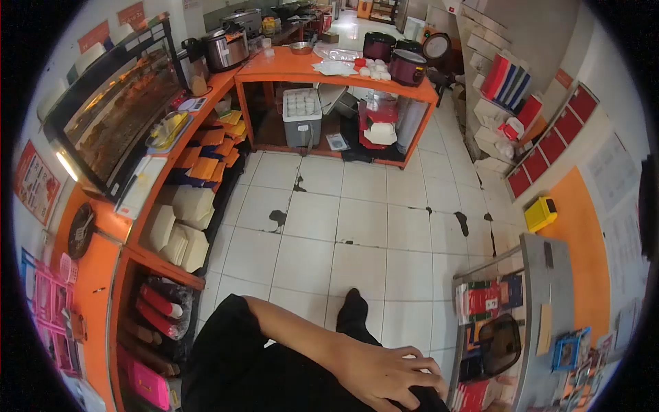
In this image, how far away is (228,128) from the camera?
1.530m

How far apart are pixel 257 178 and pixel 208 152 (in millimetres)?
553

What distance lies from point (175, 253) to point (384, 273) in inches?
55.91

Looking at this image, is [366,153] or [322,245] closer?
[322,245]

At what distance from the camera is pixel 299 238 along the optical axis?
159.2 cm

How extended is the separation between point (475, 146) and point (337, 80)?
81.75 inches

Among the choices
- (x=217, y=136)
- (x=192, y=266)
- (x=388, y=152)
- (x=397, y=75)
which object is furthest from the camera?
(x=388, y=152)

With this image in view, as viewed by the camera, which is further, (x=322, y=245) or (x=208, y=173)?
(x=322, y=245)

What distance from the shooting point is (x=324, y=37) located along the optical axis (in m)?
3.566

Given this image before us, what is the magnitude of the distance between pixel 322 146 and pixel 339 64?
82.9cm

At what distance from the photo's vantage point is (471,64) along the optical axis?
198.3 cm

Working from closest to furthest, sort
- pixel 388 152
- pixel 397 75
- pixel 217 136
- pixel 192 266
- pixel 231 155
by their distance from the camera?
1. pixel 192 266
2. pixel 397 75
3. pixel 217 136
4. pixel 231 155
5. pixel 388 152

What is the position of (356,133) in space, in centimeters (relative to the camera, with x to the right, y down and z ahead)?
(21.2, -71.3, 193.9)

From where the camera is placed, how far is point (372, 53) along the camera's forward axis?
4.342ft

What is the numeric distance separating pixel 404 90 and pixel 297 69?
77.4 centimetres

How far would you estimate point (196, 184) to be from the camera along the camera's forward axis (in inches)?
50.87

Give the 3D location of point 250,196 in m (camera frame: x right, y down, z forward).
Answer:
(-0.724, -0.090, 1.727)

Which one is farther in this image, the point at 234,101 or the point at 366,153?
the point at 366,153

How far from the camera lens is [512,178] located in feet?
6.802

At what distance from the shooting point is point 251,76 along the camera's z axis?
4.105 ft

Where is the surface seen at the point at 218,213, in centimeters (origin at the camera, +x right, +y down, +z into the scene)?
(-92.2, 4.6, 150.3)

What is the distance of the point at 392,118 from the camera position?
168.5 centimetres

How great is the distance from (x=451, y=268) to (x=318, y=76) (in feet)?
6.008
